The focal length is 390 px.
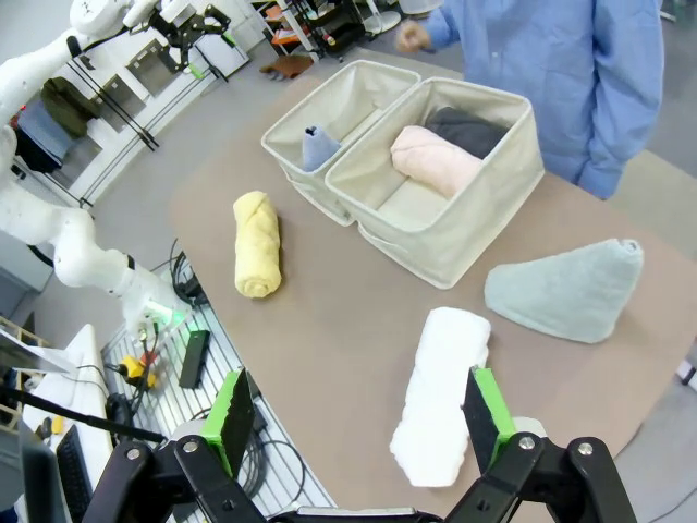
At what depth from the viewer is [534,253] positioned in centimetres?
54.2

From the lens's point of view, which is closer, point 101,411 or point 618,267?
point 618,267

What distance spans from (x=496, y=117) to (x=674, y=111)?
1830 mm

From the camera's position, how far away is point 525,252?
54.8cm

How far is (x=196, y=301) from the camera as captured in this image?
102.7 cm

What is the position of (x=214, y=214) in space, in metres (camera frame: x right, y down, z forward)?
(-0.334, -0.140, 0.936)

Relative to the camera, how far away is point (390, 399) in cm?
53.3

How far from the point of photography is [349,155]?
618 millimetres

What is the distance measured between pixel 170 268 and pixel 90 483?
0.67 m

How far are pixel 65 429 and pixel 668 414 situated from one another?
197.1 centimetres

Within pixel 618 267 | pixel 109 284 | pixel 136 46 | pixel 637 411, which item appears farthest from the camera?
pixel 136 46

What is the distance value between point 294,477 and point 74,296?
344.7 centimetres

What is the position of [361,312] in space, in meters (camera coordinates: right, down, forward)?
(0.019, 0.066, 0.623)

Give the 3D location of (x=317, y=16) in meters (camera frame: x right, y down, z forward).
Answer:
(-0.248, -2.001, 2.671)

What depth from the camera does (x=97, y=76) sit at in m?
3.27

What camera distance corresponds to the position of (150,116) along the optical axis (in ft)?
12.84

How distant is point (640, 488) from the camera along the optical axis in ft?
2.96

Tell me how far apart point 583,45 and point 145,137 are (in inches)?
173.98

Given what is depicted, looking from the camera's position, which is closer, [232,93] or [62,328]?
[62,328]

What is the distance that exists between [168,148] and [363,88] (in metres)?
3.45

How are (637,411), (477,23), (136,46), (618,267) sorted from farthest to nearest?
(136,46)
(477,23)
(637,411)
(618,267)

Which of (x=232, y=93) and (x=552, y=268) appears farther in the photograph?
(x=232, y=93)

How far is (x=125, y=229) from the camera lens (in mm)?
3154
